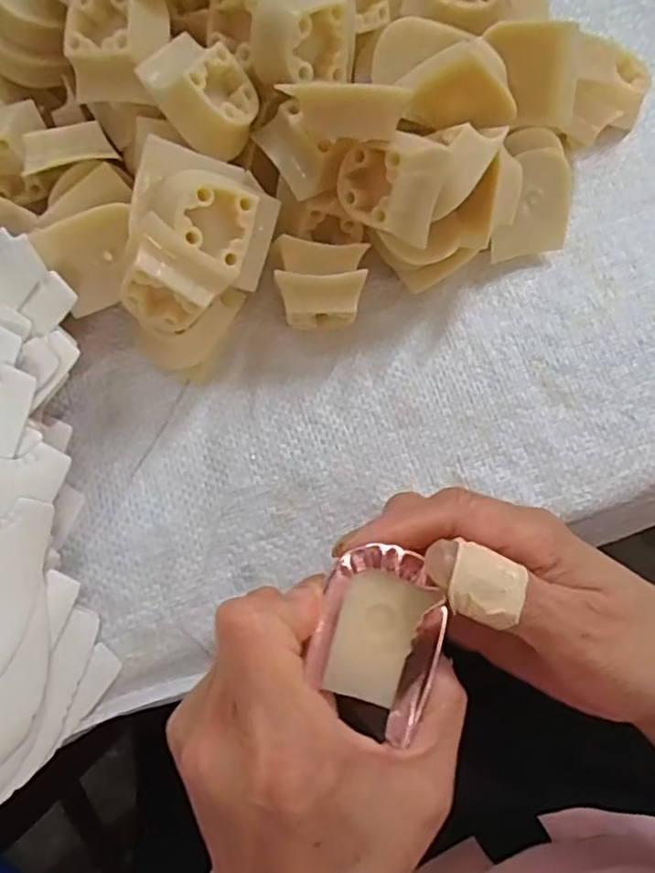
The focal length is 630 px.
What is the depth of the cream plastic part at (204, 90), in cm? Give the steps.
Endpoints: (161, 47), (240, 153)
Real span: about 5.3 cm
Span in the image = sqrt((240 - 161)^2 + (153 - 47)^2) = 132 px
Distance from the camera = focal length * real span / span in the image = 630 * 5.3 / 132 = 25.3 cm
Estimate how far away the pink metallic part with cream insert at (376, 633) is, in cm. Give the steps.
Endpoints: (410, 551), (354, 730)
Real span: about 5.8 cm
Span in the image = sqrt((410 - 354)^2 + (730 - 551)^2) = 188 px
Distance from the camera = focal length * real span / span in the image = 630 * 5.8 / 188 = 19.4 cm
